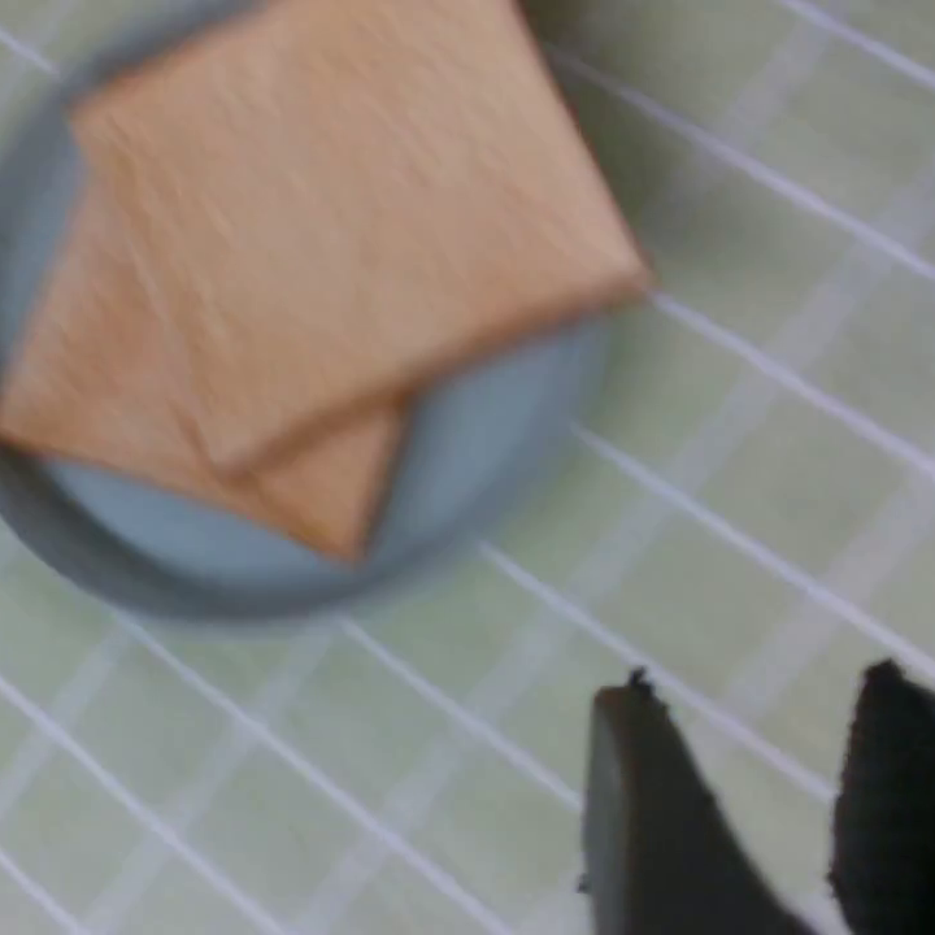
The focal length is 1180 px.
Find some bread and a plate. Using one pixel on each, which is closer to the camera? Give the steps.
Bread: at (339, 144), depth ≈ 29.5 cm
Plate: at (166, 556), depth ≈ 34.0 cm
Depths: 29.5 < 34.0
Closer: bread
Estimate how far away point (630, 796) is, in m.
0.09
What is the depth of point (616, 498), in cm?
30.4
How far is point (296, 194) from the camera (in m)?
0.30
